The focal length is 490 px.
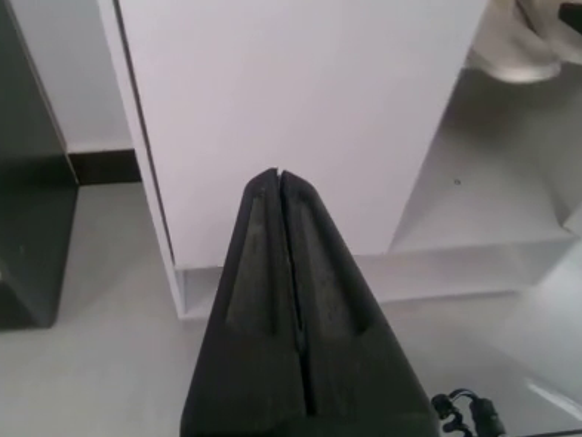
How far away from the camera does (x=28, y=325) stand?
0.585m

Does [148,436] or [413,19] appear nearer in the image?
[413,19]

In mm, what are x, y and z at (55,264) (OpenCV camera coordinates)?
(-316, 62, 620)

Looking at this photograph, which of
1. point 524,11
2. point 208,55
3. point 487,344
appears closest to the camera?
point 208,55

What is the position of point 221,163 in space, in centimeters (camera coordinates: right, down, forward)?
(-6.0, -4.7, 41.0)

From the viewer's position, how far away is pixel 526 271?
26.33 inches

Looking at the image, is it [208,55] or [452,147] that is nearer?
[208,55]

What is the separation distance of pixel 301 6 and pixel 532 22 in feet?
0.920

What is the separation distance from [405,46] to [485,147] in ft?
1.173

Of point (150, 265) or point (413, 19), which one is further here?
point (150, 265)

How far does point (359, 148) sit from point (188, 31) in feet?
0.583

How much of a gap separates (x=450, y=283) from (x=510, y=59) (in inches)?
13.00

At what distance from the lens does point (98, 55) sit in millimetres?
588

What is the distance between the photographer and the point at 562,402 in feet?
2.033

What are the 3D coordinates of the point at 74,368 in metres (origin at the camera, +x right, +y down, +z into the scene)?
(-0.269, 0.186, 0.577)

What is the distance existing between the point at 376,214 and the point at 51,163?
1.441ft

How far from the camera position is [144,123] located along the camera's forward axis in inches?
14.52

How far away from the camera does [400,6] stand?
12.61 inches

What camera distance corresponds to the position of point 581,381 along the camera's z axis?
2.086 feet

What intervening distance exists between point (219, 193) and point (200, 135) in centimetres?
7.2

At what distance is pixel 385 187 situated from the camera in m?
0.464

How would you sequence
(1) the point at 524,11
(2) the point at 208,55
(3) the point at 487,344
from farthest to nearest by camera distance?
(3) the point at 487,344 → (1) the point at 524,11 → (2) the point at 208,55

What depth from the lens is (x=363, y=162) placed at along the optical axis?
17.07 inches
